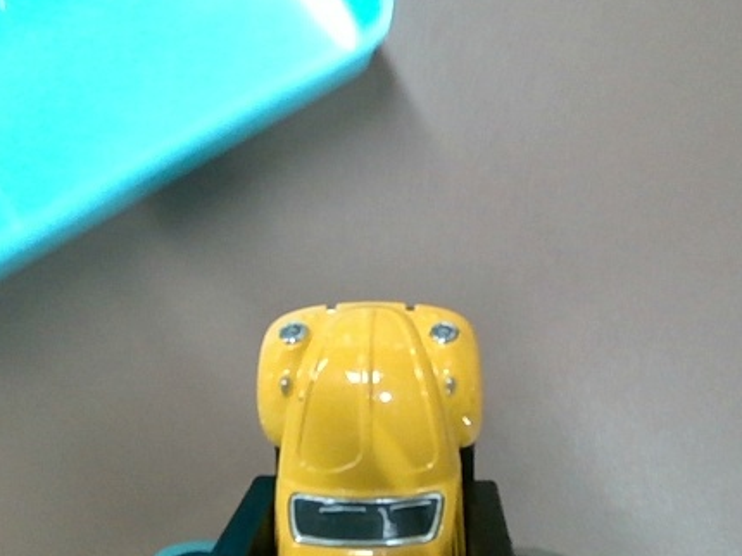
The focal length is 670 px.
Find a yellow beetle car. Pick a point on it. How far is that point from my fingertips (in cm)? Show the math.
Where the fingertips would meet: at (374, 540), depth ≈ 16.4 cm
Yellow beetle car: at (370, 408), depth ≈ 13.7 cm
Forward = object depth - fingertip depth = 13.7 - 16.4 = -2.7 cm
Right of the fingertips ≈ 0.1 cm
Down from the fingertips ≈ -3.8 cm
Straight-line distance = √(forward² + right² + down²) = √((-2.7)² + 0.1² + (-3.8)²) = 4.7 cm
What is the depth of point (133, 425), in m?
0.354
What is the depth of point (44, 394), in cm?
35.0
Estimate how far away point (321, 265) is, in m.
0.343
